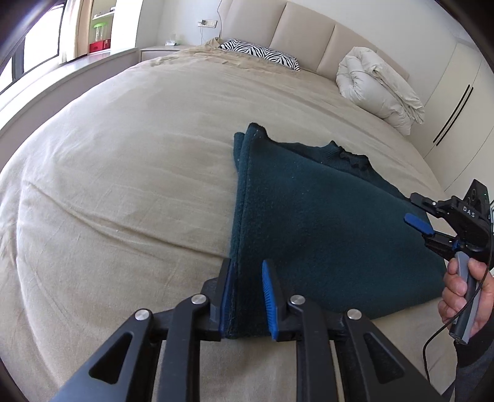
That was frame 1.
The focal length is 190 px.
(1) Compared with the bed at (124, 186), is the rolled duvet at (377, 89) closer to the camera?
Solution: no
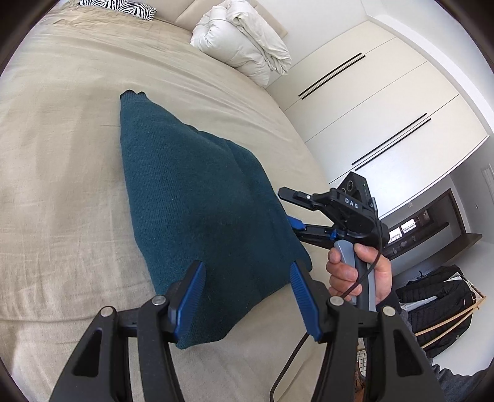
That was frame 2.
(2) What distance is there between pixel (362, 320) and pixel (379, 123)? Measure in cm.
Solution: About 197.8 centimeters apart.
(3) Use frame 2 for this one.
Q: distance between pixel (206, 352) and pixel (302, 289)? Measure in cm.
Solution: That's roughly 13.2 centimeters.
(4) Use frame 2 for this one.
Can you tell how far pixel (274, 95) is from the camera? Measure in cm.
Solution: It's about 208.8 centimeters away.
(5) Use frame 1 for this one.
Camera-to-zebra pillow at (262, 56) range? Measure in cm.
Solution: Estimated at 101.1 centimeters.
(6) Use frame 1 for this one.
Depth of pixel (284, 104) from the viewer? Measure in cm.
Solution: Approximately 43.2 centimeters.
